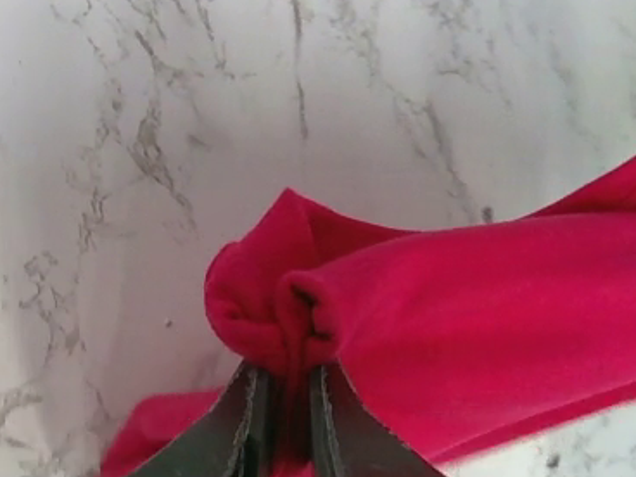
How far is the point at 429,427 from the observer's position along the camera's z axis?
163mm

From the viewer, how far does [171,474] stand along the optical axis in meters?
0.08

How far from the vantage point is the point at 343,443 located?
0.09 m

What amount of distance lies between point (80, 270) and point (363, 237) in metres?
0.15

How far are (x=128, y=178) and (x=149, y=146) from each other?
1.6cm

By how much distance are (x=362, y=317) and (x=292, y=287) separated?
16mm

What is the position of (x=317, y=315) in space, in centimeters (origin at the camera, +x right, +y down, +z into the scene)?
(0.0, 1.5, 13.1)

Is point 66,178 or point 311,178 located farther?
point 311,178

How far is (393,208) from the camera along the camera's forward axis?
341mm

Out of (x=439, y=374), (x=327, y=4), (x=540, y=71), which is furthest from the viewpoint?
(x=540, y=71)

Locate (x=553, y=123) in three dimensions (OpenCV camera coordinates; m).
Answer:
(0.134, -0.065, 0.393)

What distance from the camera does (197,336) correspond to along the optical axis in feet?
0.96

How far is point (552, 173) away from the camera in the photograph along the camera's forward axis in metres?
0.40

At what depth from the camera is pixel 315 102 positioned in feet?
1.03

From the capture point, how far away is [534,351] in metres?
0.18

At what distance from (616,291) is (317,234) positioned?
3.88 inches

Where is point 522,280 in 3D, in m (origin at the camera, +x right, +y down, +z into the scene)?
(0.052, 0.011, 0.175)

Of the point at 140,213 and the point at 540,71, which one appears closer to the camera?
the point at 140,213

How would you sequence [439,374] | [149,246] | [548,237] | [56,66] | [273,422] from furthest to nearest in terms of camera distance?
1. [149,246]
2. [56,66]
3. [548,237]
4. [439,374]
5. [273,422]

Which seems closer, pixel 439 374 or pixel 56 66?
pixel 439 374

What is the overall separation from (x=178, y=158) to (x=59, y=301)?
0.249 ft

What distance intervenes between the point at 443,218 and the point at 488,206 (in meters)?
0.03

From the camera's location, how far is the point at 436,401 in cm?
16.3
